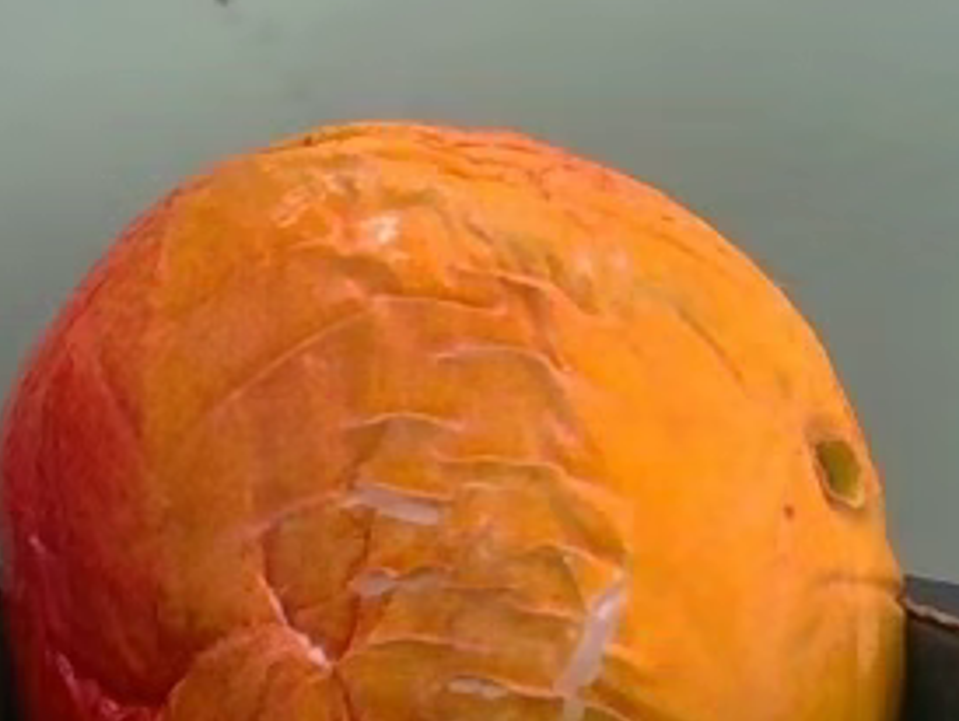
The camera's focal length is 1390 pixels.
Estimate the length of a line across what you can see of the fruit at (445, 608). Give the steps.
Actual size ≈ 5.3 cm
Opposite edges: (11, 650), (892, 566)
Size in the image = √((892 - 11)² + (650 - 566)²) = 885 px
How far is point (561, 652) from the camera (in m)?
0.071
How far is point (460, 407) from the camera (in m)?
0.075
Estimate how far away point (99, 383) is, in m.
0.081
